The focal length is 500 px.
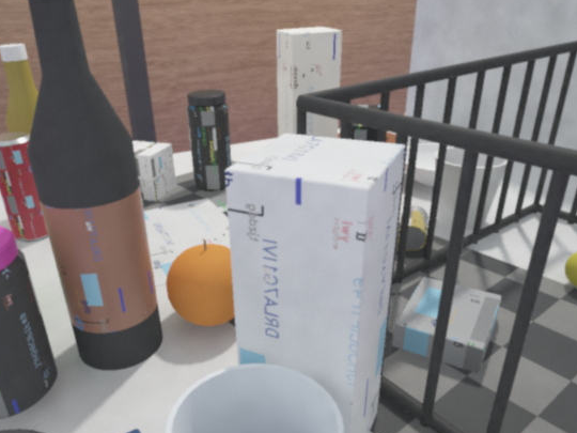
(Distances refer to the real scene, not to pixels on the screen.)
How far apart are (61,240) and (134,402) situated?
5.44 inches

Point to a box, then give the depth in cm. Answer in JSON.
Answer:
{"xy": [317, 267], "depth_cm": 25.0}

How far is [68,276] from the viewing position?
1.214ft

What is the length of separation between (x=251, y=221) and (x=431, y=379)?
0.177m

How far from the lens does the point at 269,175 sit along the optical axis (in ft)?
0.791

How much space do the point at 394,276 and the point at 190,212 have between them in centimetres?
31.9

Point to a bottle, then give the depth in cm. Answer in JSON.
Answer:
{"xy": [89, 189], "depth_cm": 34.0}

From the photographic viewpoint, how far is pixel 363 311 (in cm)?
26.0

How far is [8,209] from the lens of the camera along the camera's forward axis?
1.981 ft

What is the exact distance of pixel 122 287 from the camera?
0.379 meters

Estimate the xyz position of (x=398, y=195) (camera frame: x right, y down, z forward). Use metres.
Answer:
(0.062, -0.012, 0.289)

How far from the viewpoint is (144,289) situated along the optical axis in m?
0.399

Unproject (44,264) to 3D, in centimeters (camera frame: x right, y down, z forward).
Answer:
(-29.2, 5.7, 57.1)

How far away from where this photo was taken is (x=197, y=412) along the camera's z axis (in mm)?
271

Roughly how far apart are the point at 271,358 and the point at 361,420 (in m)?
0.077

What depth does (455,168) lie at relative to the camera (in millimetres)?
613
